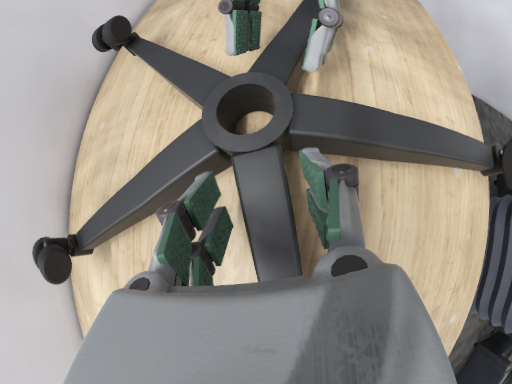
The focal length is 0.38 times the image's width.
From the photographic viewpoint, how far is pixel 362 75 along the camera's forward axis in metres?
0.175

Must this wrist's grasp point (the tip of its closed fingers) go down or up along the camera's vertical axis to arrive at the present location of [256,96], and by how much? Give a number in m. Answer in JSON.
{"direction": "up", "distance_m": 0.095}

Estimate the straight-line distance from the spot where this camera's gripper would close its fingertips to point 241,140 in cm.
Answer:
4.9

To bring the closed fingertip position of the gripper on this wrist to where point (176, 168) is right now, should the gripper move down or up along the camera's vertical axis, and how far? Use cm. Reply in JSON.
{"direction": "up", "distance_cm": 2.7}

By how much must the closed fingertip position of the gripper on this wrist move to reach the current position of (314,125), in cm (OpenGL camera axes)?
(4.0, 5.7, -0.7)

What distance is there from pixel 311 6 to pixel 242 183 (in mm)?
236

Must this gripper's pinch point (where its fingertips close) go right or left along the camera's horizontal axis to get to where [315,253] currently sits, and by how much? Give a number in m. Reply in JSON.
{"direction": "right", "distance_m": 0.051}

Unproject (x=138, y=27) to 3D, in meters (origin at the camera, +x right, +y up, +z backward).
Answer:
(-0.291, 0.408, -0.288)

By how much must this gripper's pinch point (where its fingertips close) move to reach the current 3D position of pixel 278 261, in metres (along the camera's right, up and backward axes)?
(0.012, -0.044, -0.005)

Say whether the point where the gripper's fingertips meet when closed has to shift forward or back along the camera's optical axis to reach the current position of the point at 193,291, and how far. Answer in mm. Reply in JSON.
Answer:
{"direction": "back", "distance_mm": 84}

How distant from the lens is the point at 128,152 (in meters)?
0.227

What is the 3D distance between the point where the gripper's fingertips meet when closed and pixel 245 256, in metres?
0.077

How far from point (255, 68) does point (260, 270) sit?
0.172 m

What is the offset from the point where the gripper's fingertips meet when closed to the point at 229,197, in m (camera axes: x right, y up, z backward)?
(-0.031, 0.001, -0.060)

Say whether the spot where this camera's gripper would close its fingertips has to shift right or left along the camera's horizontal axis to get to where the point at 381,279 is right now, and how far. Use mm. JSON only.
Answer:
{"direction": "right", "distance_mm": 19}

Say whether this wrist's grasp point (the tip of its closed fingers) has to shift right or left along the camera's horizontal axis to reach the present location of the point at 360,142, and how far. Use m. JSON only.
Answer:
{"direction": "right", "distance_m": 0.077}

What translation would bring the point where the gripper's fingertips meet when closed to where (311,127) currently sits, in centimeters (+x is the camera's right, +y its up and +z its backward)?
(3.7, 5.5, -0.7)

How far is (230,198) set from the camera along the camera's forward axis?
189 mm

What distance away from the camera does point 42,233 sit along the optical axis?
19.0 centimetres

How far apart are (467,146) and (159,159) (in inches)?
11.88
